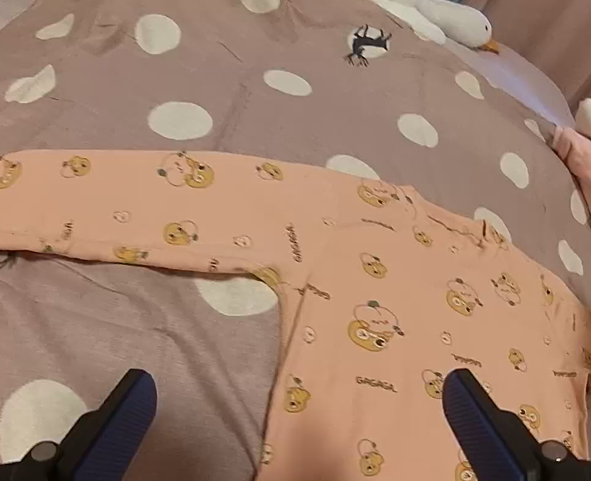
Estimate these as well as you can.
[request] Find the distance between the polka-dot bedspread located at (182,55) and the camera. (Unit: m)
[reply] ~0.444 m.
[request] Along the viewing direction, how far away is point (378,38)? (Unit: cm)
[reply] ~55.9 cm.
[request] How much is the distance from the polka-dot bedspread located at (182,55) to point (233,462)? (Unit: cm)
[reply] ~47.2 cm.
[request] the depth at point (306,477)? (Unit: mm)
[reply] ~189 mm.
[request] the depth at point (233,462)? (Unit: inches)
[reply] ~7.3 in.
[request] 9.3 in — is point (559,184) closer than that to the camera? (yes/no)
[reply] No.
